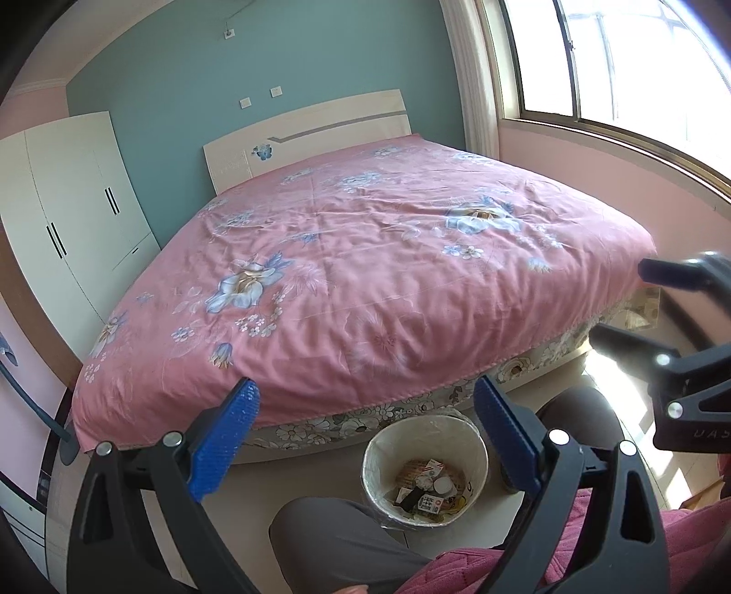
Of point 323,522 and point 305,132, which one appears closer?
point 323,522

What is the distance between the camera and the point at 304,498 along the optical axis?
347mm

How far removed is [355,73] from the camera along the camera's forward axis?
5.920ft

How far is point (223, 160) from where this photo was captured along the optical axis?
1967mm

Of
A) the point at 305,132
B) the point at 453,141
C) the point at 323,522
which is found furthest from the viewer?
the point at 453,141

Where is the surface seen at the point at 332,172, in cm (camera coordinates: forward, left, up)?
(149.3, 20.9, 76.1)

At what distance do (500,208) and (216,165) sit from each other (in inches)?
91.74

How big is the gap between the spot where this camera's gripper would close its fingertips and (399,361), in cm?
34.2

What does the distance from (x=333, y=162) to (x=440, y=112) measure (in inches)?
48.20

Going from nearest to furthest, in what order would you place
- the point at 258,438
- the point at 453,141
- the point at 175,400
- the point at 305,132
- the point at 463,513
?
the point at 463,513 < the point at 175,400 < the point at 258,438 < the point at 305,132 < the point at 453,141

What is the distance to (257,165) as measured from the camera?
2063mm

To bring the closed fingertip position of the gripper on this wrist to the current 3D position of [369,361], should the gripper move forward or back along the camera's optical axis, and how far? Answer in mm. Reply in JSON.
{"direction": "forward", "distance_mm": 322}

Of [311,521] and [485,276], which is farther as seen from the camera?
[485,276]

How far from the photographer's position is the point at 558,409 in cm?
34.3

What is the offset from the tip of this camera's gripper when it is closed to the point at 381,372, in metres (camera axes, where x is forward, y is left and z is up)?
(0.330, -0.022, -0.080)

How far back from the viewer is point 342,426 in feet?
1.749

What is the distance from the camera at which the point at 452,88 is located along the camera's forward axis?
193.3 centimetres

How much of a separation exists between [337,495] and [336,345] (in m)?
0.561

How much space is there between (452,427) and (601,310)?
1.548ft

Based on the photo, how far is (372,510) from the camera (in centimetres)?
41.5

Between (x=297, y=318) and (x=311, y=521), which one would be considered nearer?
(x=311, y=521)

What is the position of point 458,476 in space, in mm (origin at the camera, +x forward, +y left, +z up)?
(633, -244, -473)

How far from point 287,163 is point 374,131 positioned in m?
0.808

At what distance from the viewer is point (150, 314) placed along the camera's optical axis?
2.119 feet

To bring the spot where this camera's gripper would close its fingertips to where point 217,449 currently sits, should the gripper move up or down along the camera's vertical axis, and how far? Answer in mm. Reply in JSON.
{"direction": "down", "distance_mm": 18}

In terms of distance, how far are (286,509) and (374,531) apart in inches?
5.27

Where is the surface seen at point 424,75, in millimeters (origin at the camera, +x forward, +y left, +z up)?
(1859, -502, 2047)
